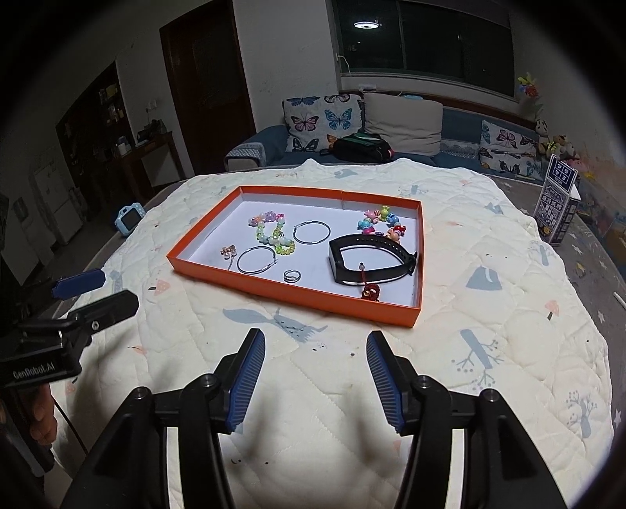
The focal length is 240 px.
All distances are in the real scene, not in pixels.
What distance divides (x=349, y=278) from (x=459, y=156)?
6.230ft

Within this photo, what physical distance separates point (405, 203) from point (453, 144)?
178.8cm

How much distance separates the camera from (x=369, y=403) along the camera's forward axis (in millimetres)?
157

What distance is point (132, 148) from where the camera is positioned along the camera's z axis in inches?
68.61

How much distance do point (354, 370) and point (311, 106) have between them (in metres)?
1.86

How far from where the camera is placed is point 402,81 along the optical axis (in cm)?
170.3

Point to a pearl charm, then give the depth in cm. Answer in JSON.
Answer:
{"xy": [229, 251], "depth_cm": 30.6}

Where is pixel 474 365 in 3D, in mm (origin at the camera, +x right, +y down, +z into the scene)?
(135, 79, 158)

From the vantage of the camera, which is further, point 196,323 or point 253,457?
point 196,323

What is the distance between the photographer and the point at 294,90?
1609 millimetres

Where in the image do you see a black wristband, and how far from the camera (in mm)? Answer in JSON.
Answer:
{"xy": [372, 260], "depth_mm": 267}

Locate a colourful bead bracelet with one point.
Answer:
(382, 223)

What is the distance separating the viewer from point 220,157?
2.19 m

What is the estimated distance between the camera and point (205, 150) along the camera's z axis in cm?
214.8

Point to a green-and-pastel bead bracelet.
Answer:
[274, 233]

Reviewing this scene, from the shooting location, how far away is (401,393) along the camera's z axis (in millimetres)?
70

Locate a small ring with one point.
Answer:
(292, 276)

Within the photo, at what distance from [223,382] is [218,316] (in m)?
0.17

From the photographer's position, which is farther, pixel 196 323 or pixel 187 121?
pixel 187 121

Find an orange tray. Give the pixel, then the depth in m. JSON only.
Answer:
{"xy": [290, 296], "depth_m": 0.225}

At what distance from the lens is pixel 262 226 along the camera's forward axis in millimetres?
334

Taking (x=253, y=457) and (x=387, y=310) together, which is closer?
(x=253, y=457)

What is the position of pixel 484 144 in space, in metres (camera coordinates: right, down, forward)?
(1.361, -1.007, 1.362)
